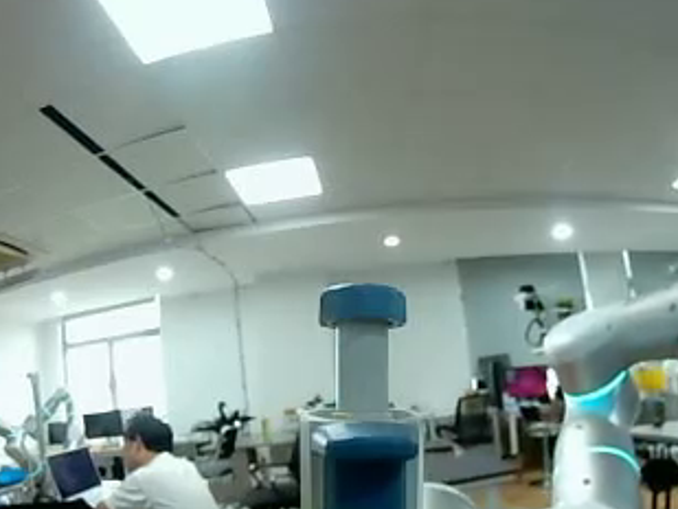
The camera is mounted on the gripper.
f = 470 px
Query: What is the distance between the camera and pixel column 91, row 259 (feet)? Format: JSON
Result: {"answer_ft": 13.1}
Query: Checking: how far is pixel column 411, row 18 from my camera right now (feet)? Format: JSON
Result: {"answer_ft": 6.2}
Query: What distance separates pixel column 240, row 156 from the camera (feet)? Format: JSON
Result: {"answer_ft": 9.6}
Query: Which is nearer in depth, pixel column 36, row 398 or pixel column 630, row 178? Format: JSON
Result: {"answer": "pixel column 36, row 398"}
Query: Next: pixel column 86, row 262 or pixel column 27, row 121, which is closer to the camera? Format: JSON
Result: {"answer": "pixel column 27, row 121"}
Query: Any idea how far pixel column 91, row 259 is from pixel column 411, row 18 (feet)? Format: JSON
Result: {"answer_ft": 11.6}
